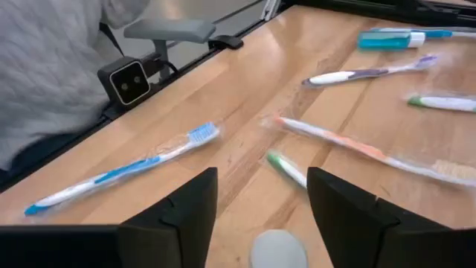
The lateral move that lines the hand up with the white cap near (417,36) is 28 cm right.
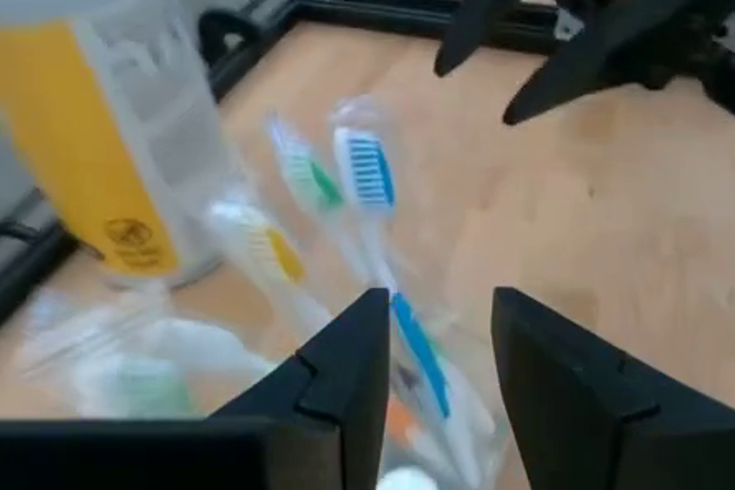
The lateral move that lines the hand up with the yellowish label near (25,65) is 17 cm left.
